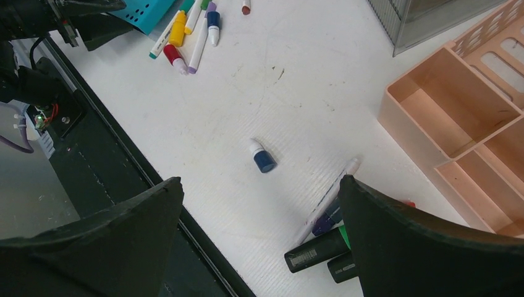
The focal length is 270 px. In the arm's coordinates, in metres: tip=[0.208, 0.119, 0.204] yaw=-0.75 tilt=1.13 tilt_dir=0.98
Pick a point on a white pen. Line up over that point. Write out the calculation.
White pen: pixel (330, 196)
Going straight down, the gripper lands at: (311, 198)
Error right in the image ≈ 0.023 m
Error up in the image ≈ 0.001 m
Image right, in the arm's axes = (cos(yaw), sin(yaw)) = (cos(-0.75), sin(-0.75)) = (0.732, -0.682)
Image up, in the arm's axes = (-sin(yaw), cos(yaw)) = (0.682, 0.732)
Move = error right * image right + error up * image up = 0.023 * (0.732, -0.682) + 0.001 * (0.682, 0.732) = (0.018, -0.015) m
New position = tip + move = (0.208, 0.119) + (0.018, -0.015) = (0.226, 0.104) m
Length of the move = sqrt(0.018^2 + (-0.015)^2) = 0.023 m
Lined up before moving (within 0.02 m)? 0.023 >= 0.02, so no
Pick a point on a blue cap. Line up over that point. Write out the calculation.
Blue cap: pixel (213, 15)
Going straight down, the gripper lands at: (311, 198)
Error right in the image ≈ -0.137 m
Error up in the image ≈ 0.277 m
Image right, in the arm's axes = (cos(yaw), sin(yaw)) = (cos(-0.75), sin(-0.75)) = (0.732, -0.682)
Image up, in the arm's axes = (-sin(yaw), cos(yaw)) = (0.682, 0.732)
Move = error right * image right + error up * image up = -0.137 * (0.732, -0.682) + 0.277 * (0.682, 0.732) = (0.089, 0.296) m
New position = tip + move = (0.208, 0.119) + (0.089, 0.296) = (0.297, 0.415) m
Length of the move = sqrt(0.089^2 + 0.296^2) = 0.309 m
Lined up before moving (within 0.02 m)? 0.309 >= 0.02, so no
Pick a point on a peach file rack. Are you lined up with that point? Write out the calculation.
Peach file rack: pixel (452, 114)
Going straight down, the gripper lands at: (311, 198)
Error right in the image ≈ 0.158 m
Error up in the image ≈ 0.087 m
Image right, in the arm's axes = (cos(yaw), sin(yaw)) = (cos(-0.75), sin(-0.75)) = (0.732, -0.682)
Image up, in the arm's axes = (-sin(yaw), cos(yaw)) = (0.682, 0.732)
Move = error right * image right + error up * image up = 0.158 * (0.732, -0.682) + 0.087 * (0.682, 0.732) = (0.175, -0.044) m
New position = tip + move = (0.208, 0.119) + (0.175, -0.044) = (0.383, 0.075) m
Length of the move = sqrt(0.175^2 + (-0.044)^2) = 0.180 m
Lined up (within 0.02 m)? 0.180 >= 0.02, so no
